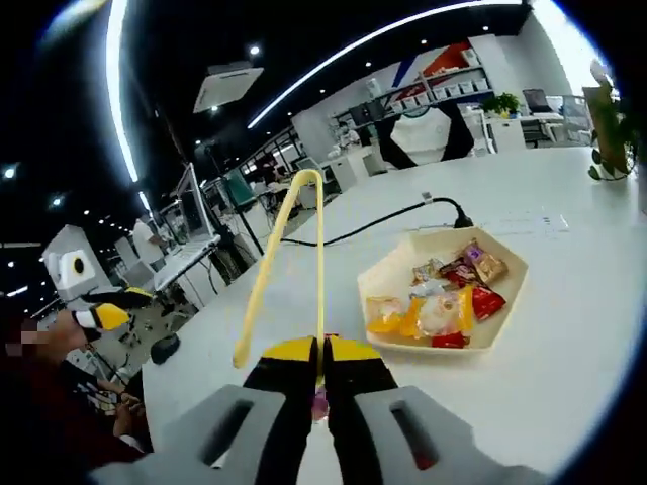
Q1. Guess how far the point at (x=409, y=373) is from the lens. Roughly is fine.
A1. 16cm

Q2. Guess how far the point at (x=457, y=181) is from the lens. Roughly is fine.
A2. 49cm

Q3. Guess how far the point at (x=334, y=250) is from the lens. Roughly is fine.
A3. 47cm

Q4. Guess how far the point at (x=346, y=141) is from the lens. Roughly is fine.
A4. 421cm

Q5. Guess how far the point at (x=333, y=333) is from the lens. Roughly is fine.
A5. 25cm

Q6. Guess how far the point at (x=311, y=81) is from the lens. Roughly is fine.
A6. 388cm

